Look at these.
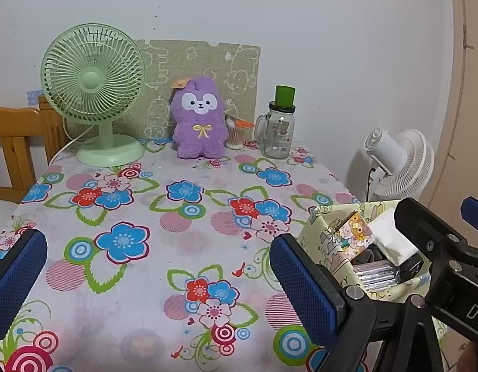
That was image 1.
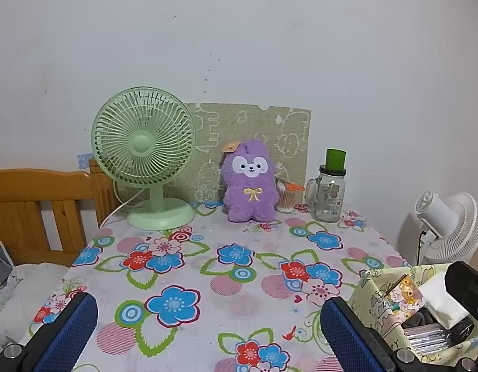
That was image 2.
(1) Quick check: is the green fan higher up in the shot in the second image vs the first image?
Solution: No
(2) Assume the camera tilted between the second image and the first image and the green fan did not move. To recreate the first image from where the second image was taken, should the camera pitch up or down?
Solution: Down
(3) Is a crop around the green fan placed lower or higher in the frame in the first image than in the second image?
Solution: Higher
